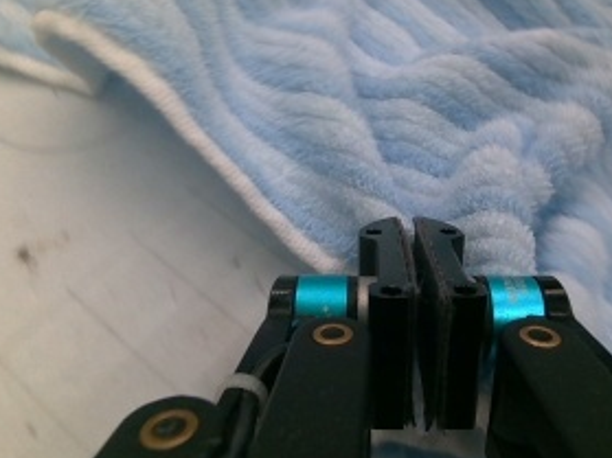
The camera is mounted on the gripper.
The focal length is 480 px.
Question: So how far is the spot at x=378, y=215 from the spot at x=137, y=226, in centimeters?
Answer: ~6.6 cm

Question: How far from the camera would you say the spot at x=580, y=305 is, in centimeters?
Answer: ~9.7 cm

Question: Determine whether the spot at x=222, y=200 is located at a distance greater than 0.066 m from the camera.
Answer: yes

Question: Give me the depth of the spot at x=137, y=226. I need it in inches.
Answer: ~5.2 in

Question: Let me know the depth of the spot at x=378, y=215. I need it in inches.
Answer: ~4.3 in

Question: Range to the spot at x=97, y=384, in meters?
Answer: ~0.110 m

